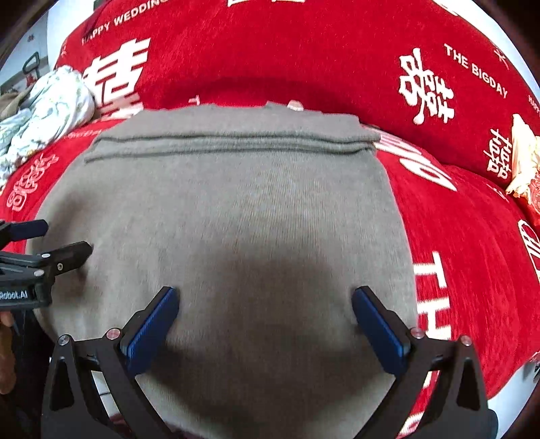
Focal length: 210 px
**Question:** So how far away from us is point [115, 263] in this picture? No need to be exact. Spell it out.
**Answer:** five inches

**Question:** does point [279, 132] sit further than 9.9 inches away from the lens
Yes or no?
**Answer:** no

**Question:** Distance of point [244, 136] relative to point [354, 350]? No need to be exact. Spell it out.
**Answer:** eight inches

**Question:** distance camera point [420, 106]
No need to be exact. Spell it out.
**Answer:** twelve inches

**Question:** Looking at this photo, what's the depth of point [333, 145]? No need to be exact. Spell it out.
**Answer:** eight inches

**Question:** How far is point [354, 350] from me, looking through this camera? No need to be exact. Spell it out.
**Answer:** three inches

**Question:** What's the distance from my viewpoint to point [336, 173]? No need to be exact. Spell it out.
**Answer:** seven inches

